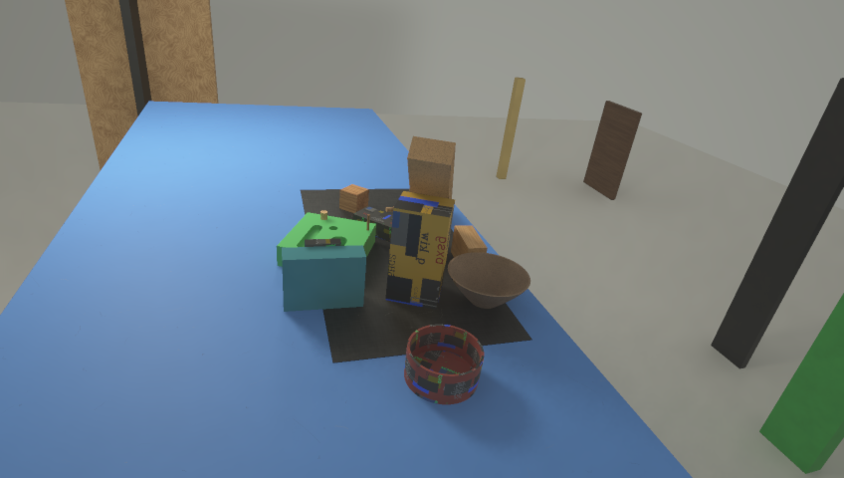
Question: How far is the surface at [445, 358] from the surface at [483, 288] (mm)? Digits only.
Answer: 164

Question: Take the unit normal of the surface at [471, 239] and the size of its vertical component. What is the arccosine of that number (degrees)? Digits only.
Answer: 1

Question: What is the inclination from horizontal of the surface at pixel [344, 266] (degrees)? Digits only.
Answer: 90

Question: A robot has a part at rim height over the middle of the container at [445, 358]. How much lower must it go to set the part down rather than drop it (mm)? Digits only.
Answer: 36

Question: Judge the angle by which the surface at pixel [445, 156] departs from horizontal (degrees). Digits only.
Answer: 37

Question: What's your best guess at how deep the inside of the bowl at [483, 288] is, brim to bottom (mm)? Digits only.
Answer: 42

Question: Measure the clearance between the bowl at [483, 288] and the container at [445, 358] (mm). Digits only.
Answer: 72

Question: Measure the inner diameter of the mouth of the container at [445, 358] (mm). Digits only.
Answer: 78

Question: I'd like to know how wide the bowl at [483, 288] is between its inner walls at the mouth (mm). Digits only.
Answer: 108

